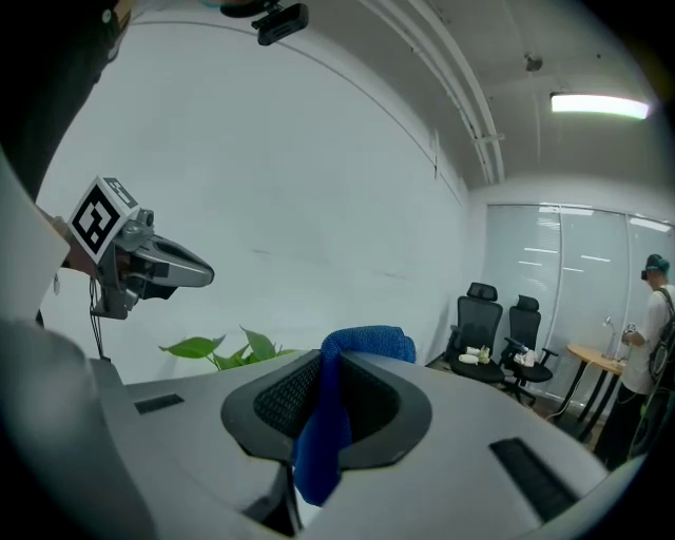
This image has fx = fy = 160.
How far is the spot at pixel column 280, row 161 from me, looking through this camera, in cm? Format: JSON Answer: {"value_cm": 48.3}
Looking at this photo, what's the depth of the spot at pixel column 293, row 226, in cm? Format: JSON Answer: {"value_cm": 55.0}
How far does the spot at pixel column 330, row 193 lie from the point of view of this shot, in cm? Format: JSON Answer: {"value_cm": 61.9}
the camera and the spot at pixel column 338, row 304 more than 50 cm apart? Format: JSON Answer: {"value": true}
